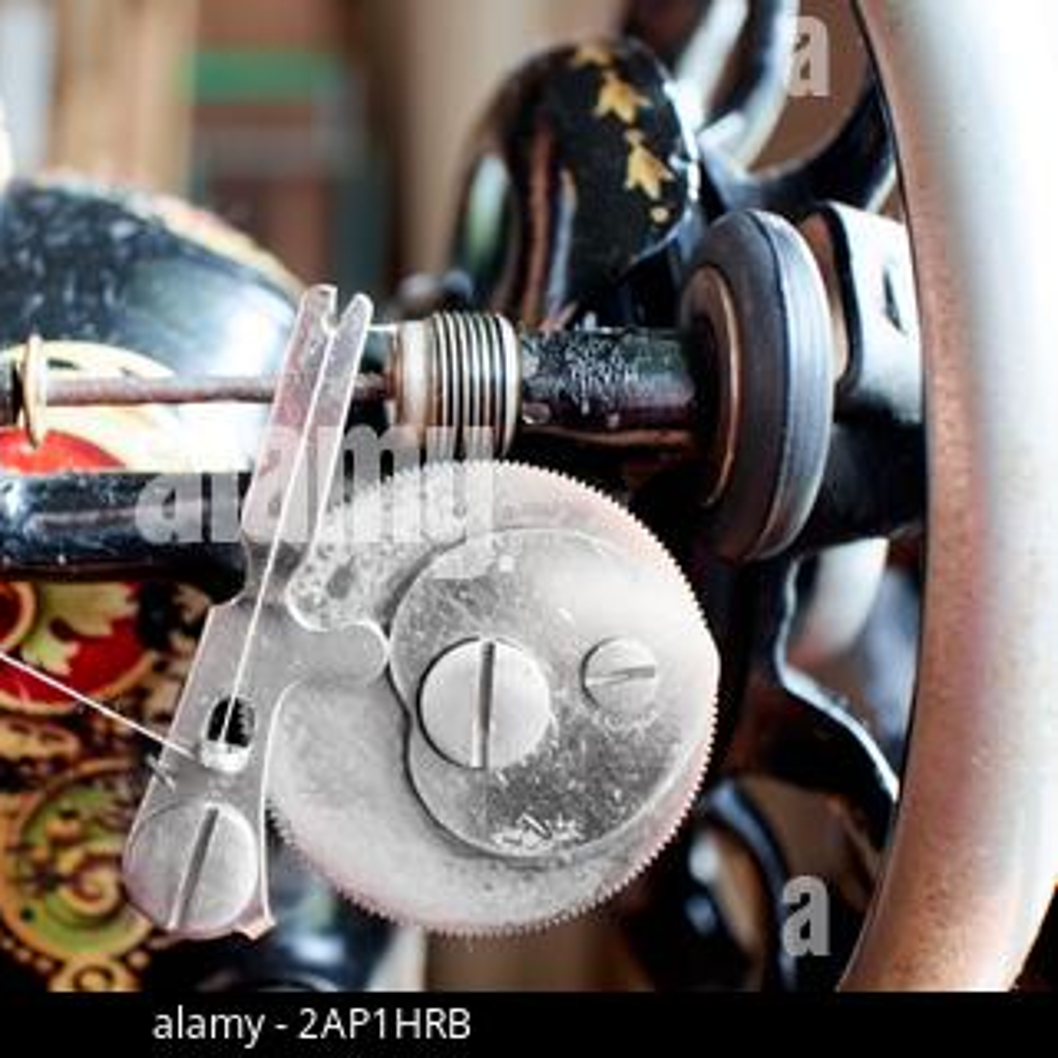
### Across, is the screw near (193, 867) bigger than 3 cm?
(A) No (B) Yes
(A)

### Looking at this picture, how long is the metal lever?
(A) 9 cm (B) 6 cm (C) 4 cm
(B)

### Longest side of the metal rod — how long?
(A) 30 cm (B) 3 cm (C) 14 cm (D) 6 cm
(B)

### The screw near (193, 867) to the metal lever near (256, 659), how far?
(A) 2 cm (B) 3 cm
(A)

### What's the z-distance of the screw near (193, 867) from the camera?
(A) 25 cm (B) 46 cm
(A)

